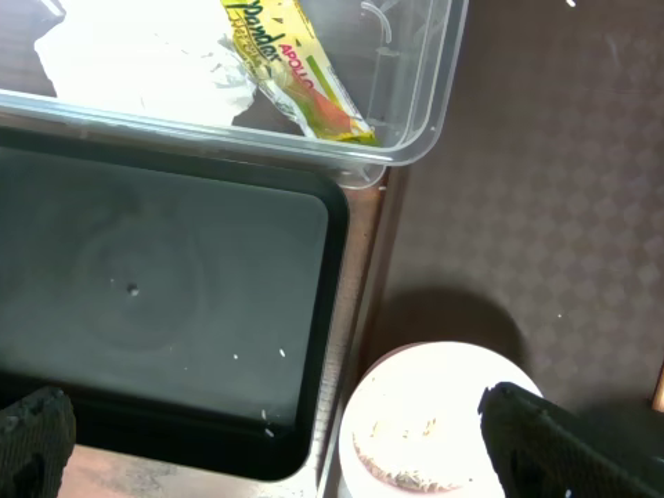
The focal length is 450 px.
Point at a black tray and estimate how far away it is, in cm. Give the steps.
Position in the image: (101, 255)
Opposite edges: (94, 445), (137, 149)
Span in the image = √((137 − 94)² + (445 − 149)²) = 299 px
Physical span ≈ 19.5 cm
Depth = focal length × physical span ÷ span in the image = 450 × 19.5 ÷ 299 = 29.3 cm
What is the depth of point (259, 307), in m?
0.304
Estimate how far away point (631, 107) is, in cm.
28.2
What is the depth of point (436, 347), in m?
0.254
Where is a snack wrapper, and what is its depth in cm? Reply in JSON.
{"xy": [280, 50], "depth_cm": 27.6}
